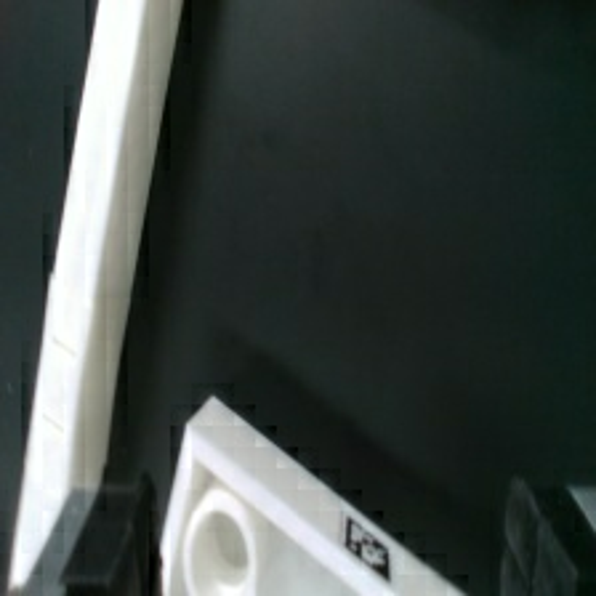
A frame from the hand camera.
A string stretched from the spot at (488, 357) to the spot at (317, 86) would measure 104 mm.
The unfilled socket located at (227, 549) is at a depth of 203 mm.
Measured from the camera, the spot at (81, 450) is 196 mm away.
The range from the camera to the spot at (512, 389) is 188 mm.
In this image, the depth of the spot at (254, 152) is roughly 201 mm.
